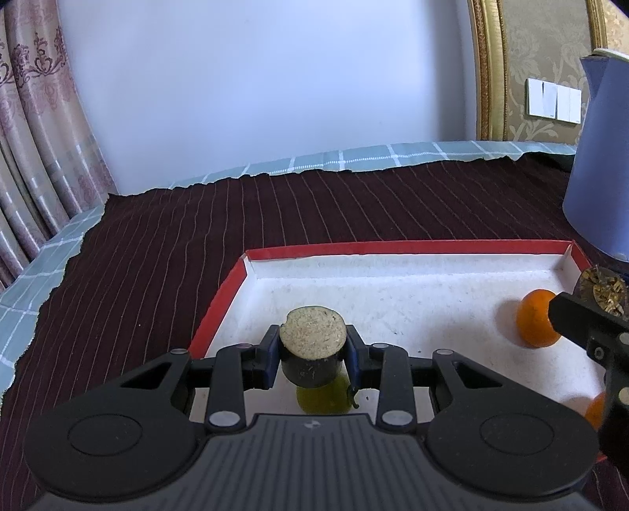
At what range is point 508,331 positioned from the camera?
0.181 m

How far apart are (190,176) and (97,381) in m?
0.788

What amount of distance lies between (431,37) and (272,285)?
673 millimetres

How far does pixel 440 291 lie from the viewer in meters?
0.225

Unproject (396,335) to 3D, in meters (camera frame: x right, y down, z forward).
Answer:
(0.061, 0.054, 0.205)

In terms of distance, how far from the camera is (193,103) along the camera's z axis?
703mm

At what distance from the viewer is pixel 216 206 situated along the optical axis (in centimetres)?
41.8

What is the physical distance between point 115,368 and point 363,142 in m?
0.729

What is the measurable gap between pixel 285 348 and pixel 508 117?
27.24 inches

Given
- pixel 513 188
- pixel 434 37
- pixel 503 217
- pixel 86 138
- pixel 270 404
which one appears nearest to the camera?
pixel 270 404

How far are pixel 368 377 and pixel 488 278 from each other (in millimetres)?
186

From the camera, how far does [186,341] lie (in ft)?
0.771

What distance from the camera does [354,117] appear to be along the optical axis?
68.3cm

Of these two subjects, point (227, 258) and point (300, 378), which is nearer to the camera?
point (300, 378)

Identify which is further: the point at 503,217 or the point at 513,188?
the point at 513,188

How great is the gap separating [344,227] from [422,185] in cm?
13.5

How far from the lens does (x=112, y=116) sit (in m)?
0.737

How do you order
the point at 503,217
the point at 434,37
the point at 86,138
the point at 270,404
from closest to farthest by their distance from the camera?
the point at 270,404 < the point at 503,217 < the point at 434,37 < the point at 86,138

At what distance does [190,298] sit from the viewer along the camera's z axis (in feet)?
0.904

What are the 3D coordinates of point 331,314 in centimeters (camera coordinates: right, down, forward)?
(0.9, 2.5, 13.5)

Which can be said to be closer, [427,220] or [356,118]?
[427,220]

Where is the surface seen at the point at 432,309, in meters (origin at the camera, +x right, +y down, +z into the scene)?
(0.093, 0.038, 0.213)

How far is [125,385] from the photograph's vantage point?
2.75 inches
